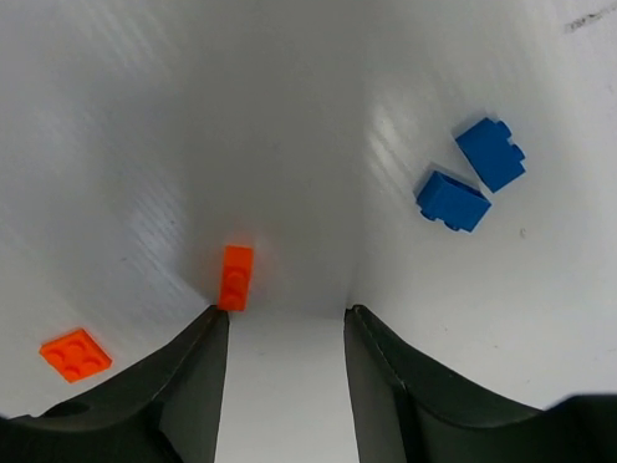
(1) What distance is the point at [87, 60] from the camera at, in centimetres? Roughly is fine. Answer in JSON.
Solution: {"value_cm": 11}
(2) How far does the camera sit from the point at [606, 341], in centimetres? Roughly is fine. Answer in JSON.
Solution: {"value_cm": 17}
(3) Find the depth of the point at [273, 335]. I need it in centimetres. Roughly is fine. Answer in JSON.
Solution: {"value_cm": 15}
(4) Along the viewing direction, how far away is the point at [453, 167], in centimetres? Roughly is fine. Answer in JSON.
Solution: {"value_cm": 13}
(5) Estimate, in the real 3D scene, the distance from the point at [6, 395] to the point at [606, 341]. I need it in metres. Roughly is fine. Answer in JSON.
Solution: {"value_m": 0.20}
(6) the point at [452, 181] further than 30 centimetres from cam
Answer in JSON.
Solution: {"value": false}
